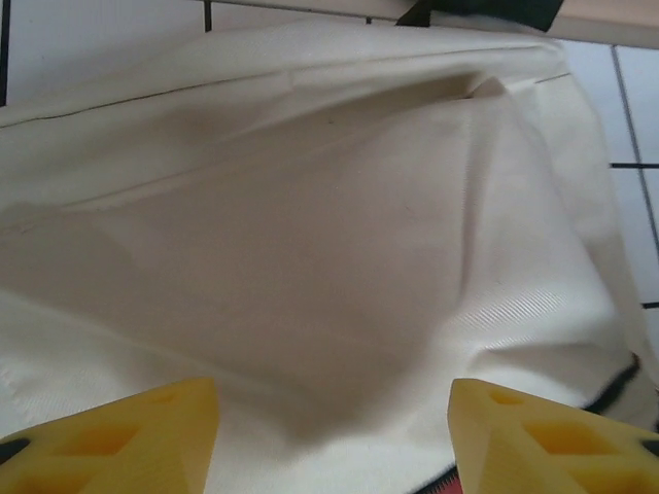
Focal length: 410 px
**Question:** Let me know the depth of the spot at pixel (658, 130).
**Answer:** Close to 30.5 centimeters.

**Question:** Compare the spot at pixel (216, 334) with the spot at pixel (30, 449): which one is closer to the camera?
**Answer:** The spot at pixel (30, 449) is closer.

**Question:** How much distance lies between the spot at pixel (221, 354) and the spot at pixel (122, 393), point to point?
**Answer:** Around 3.3 centimeters, point to point.

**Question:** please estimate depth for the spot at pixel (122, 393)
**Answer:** Roughly 13.1 centimeters from the viewpoint.

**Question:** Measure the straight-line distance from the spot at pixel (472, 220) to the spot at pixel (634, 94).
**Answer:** approx 25.5 centimeters

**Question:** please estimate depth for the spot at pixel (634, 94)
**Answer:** 30.6 centimeters or so.

